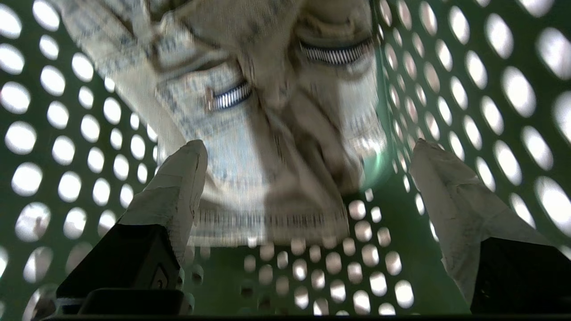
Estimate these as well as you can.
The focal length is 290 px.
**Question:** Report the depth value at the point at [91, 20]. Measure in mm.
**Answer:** approximately 187 mm

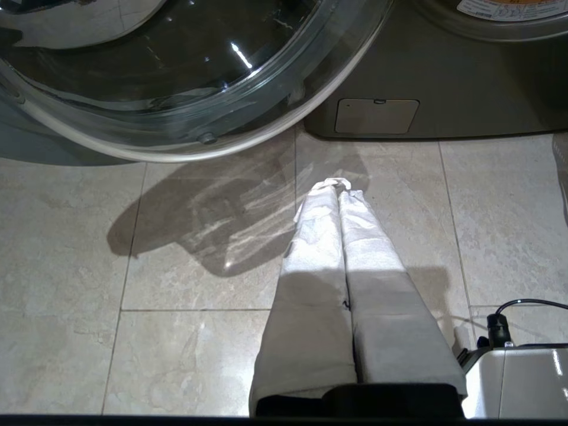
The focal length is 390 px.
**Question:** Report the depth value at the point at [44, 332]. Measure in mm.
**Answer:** approximately 716 mm

